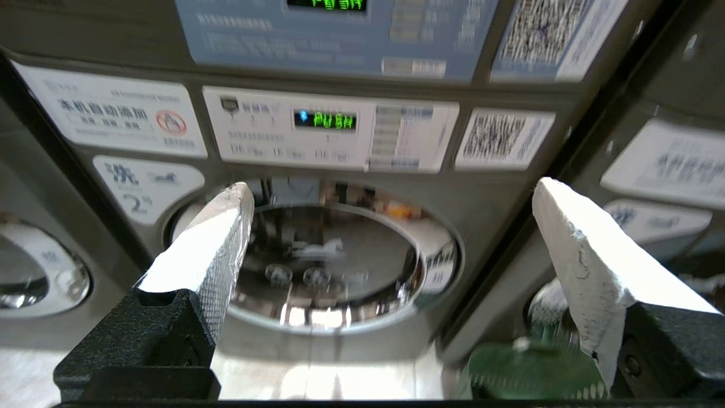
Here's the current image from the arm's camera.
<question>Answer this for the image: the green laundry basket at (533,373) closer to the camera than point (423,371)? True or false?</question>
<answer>True</answer>
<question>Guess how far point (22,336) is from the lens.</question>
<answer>The depth is 98.7 centimeters.</answer>
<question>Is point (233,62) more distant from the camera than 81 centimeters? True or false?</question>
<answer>False</answer>
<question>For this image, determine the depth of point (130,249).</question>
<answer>74.6 centimeters from the camera.</answer>
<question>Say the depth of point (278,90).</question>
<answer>It's 38.8 centimeters away.</answer>
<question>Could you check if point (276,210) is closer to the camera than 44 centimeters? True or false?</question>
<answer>False</answer>
